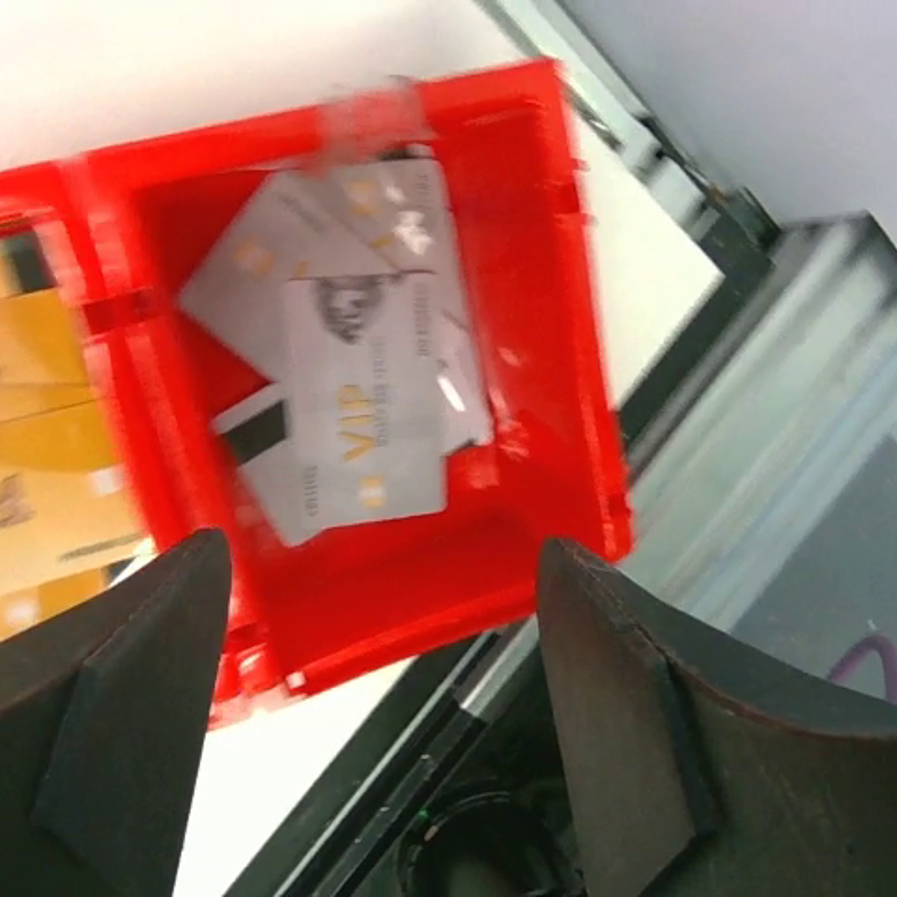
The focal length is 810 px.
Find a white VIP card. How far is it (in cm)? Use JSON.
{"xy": [365, 421], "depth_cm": 28.2}
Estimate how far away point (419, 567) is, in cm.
29.3
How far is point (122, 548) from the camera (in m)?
0.27
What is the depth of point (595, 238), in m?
0.30
